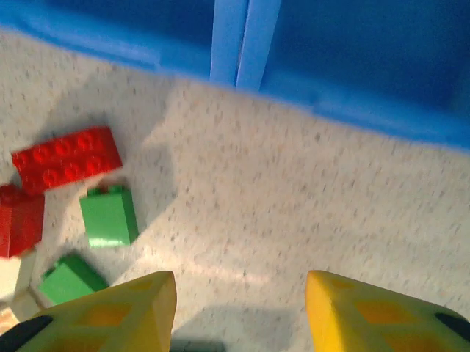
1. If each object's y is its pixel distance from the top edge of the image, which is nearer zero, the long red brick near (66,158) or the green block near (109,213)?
The long red brick
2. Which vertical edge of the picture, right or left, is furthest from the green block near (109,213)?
Right
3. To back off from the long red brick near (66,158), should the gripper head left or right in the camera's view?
Right
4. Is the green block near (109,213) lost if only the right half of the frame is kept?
Yes
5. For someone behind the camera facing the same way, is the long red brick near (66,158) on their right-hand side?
No
